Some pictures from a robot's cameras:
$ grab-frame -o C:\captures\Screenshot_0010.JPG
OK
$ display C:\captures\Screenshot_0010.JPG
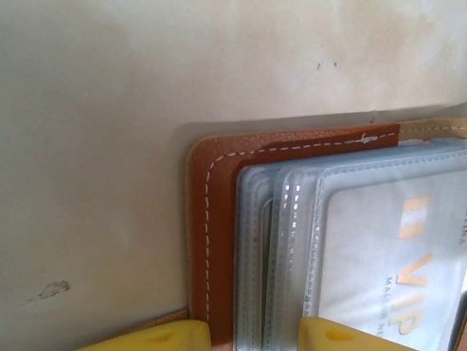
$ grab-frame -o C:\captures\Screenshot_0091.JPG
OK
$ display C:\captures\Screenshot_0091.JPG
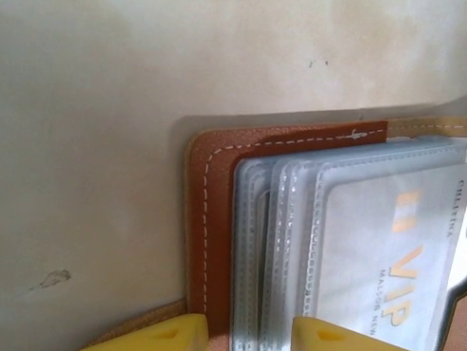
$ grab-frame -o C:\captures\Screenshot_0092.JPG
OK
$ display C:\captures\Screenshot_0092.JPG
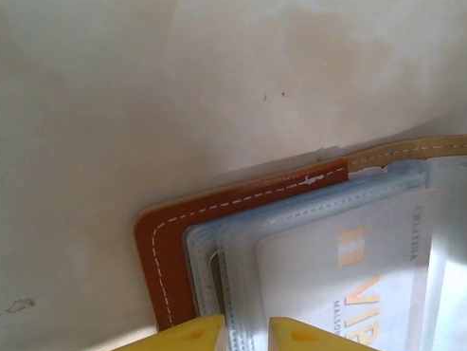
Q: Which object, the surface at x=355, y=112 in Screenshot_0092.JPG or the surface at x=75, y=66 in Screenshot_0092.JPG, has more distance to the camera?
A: surface at x=355, y=112 in Screenshot_0092.JPG
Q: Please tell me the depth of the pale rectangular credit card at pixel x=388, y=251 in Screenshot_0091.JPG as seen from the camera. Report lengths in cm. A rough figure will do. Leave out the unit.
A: 10
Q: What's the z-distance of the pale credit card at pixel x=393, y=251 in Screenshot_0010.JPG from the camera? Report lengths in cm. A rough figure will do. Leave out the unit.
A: 9
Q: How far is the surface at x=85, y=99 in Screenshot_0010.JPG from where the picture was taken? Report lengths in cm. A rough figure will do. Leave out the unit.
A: 7
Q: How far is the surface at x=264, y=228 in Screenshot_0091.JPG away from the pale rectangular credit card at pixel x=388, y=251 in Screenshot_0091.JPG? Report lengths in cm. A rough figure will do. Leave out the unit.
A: 4
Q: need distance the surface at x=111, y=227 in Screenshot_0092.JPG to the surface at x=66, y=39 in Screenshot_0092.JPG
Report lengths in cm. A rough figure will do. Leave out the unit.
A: 4
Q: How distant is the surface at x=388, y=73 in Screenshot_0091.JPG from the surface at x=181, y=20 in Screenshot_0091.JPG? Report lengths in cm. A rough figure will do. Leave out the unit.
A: 6
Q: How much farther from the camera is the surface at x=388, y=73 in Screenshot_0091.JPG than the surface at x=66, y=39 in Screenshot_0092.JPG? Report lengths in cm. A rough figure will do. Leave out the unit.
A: 3
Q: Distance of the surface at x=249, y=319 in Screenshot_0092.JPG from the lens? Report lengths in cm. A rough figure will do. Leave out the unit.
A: 9
